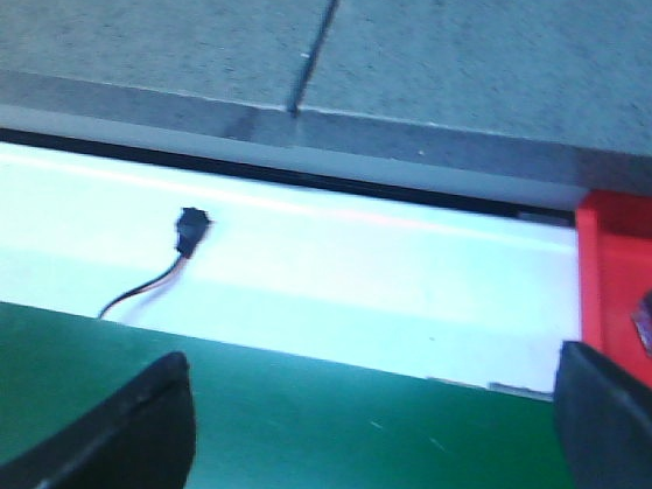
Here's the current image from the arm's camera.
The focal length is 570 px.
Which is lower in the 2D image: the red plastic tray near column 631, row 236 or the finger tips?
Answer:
In the 2D image, the finger tips appear lower than the red plastic tray near column 631, row 236.
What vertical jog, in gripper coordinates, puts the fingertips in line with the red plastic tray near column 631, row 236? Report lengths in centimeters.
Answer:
For the arm to point straight at the red plastic tray near column 631, row 236, its up/down shift in the gripper's own frame is 8.3 cm down.
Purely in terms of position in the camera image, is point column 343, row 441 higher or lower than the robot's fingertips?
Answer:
In the camera image, point column 343, row 441 appears lower than the robot's fingertips.
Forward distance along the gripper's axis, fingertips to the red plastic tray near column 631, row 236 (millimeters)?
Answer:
Depth-wise, along the approach, the red plastic tray near column 631, row 236 lies in front of the fingers by 305 mm.
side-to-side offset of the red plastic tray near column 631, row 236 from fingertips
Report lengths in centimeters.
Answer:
Measured sideways from the fingers, the position of the red plastic tray near column 631, row 236 is 19.6 cm right.
